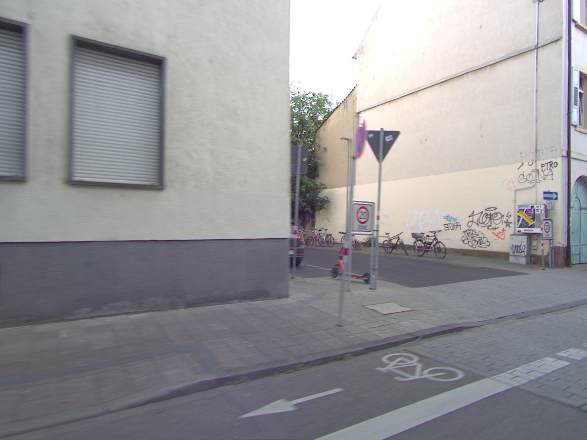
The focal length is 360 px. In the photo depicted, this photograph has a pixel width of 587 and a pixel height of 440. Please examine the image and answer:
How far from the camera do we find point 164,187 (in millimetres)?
5775

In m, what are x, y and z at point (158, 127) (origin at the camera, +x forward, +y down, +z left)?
(5.66, -1.42, 2.16)

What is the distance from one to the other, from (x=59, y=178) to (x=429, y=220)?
1636 centimetres

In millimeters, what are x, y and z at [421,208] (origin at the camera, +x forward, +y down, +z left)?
(18345, -560, -6336)

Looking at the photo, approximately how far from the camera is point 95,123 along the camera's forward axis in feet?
17.4

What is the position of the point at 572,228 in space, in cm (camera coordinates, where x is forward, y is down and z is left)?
(1500, 35, -1112)

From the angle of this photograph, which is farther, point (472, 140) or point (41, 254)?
point (472, 140)

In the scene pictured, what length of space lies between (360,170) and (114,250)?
59.3 feet

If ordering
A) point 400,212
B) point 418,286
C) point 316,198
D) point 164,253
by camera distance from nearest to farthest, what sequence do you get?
point 164,253 → point 418,286 → point 400,212 → point 316,198

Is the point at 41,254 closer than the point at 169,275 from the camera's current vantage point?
Yes

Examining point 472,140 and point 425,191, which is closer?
point 472,140

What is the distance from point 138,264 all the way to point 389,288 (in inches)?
209

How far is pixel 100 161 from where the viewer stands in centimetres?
536

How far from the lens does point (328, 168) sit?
79.7ft

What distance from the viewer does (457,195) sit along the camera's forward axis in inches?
661

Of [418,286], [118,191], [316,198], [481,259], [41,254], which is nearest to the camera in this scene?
[41,254]

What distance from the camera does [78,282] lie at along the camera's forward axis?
5.05m

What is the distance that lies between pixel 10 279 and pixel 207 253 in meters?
2.75

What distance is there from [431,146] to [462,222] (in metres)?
3.85

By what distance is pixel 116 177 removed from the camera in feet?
18.0

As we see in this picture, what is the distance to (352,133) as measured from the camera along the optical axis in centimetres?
510

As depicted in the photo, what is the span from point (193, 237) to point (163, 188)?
914 millimetres

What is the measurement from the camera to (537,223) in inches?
517
